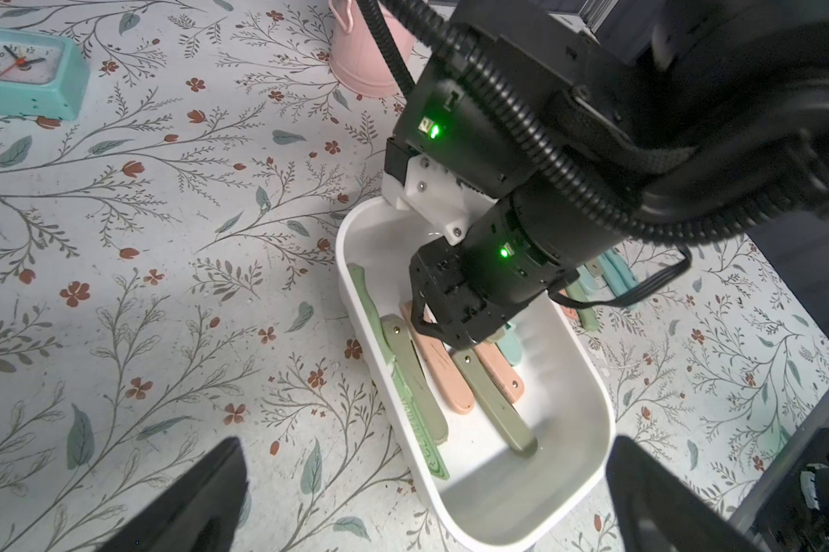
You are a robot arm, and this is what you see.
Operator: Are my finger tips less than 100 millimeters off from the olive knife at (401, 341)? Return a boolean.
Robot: False
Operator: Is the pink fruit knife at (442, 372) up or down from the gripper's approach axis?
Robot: Down.
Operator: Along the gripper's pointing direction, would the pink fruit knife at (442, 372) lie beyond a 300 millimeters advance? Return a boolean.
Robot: False
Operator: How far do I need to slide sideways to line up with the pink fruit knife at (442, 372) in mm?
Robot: Right: 16 millimeters.
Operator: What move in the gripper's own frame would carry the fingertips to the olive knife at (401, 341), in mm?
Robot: Left: 19 millimeters; down: 120 millimeters; forward: 181 millimeters.
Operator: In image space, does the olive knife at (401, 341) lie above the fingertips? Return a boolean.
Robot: True.
